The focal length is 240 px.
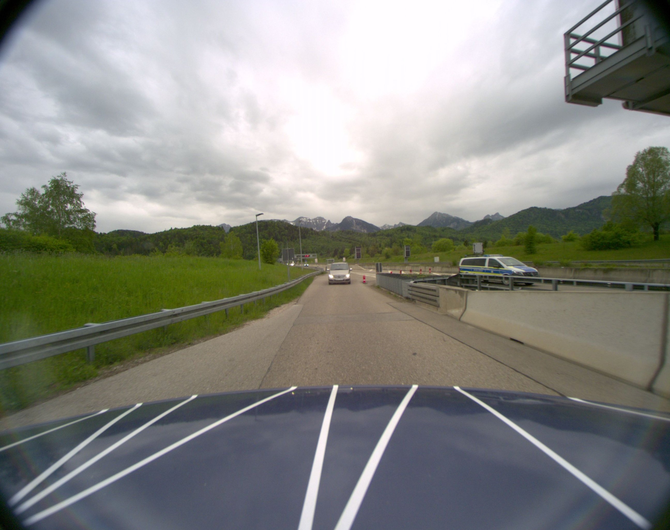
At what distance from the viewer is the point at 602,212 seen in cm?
3706

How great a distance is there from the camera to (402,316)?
760 cm

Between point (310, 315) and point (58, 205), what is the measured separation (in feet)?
118

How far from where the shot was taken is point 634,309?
2.92 meters

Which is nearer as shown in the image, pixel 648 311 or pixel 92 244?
pixel 648 311

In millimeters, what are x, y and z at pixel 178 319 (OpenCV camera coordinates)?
(-3473, 1142, 5189)

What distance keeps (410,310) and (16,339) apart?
966 centimetres

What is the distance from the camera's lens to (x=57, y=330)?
4991mm

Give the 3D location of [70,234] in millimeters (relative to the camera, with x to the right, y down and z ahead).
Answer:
(-33110, -4086, 29275)

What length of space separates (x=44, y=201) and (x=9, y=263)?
1098 inches

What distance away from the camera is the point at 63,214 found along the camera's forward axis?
28.7 meters

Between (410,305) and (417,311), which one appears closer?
(417,311)

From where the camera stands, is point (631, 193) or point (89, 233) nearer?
point (89, 233)

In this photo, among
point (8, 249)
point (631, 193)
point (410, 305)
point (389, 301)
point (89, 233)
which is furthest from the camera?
point (631, 193)

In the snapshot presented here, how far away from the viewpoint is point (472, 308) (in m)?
5.89

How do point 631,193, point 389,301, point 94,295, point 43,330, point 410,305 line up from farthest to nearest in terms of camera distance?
point 631,193 → point 389,301 → point 410,305 → point 94,295 → point 43,330

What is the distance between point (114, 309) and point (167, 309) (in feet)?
4.10

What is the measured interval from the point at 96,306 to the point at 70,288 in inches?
66.5

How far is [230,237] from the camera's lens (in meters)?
57.4

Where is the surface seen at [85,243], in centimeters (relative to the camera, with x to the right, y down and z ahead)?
(-2967, -280, 2786)

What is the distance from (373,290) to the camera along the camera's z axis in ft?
51.9

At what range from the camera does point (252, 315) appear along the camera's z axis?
8.17m

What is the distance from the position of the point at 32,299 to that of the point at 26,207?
3533 centimetres
